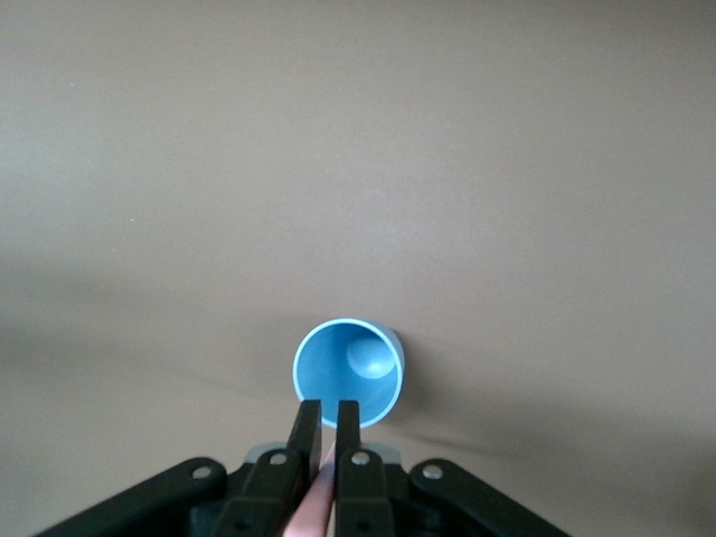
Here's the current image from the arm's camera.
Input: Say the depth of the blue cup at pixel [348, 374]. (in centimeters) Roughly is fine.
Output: 40 centimeters.
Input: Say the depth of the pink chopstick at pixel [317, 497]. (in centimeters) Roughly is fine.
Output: 12 centimeters.
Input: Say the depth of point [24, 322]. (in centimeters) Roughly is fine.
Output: 48 centimeters.
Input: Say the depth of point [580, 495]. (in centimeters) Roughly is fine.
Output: 37 centimeters.
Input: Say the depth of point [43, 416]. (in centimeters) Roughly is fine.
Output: 48 centimeters.
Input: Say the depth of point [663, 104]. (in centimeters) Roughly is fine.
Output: 36 centimeters.
